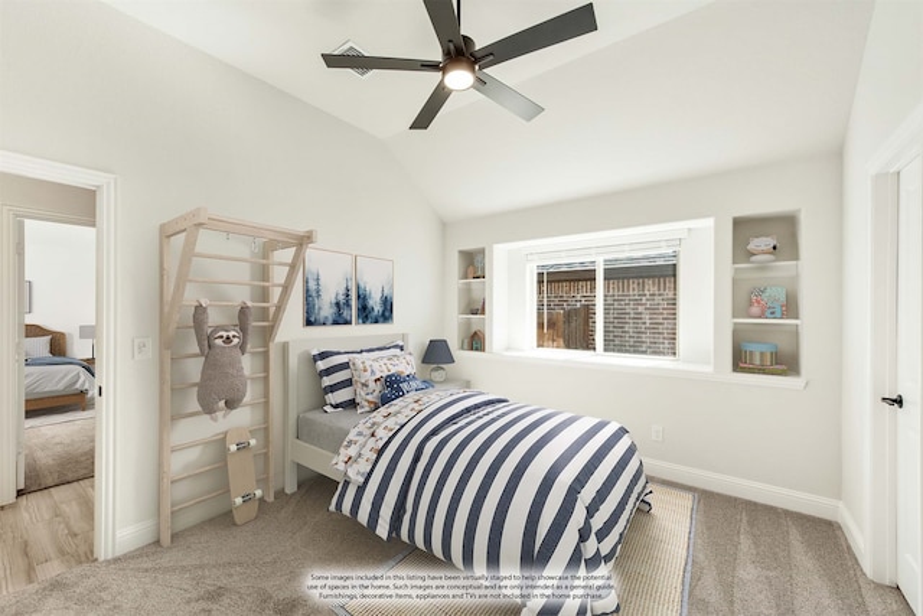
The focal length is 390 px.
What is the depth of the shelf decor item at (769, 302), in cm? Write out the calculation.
Edge pixels: (749, 302), (787, 302)
Real size ≈ 27.4 cm
Size in the image = 787 − 749 = 38 px
Depth = focal length × real size ÷ size in the image = 390 × 27.4 ÷ 38 = 281.2 cm
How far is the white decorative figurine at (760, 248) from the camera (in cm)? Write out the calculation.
Edge pixels: (746, 248), (777, 248)
Real size ≈ 21.8 cm
Size in the image = 777 − 746 = 31 px
Depth = focal length × real size ÷ size in the image = 390 × 21.8 ÷ 31 = 274.3 cm
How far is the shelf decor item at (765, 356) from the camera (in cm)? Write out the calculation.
Edge pixels: (737, 365), (788, 369)
Real size ≈ 36.3 cm
Size in the image = √((788 − 737)² + (369 − 365)²) = 51 px
Depth = focal length × real size ÷ size in the image = 390 × 36.3 ÷ 51 = 277.6 cm
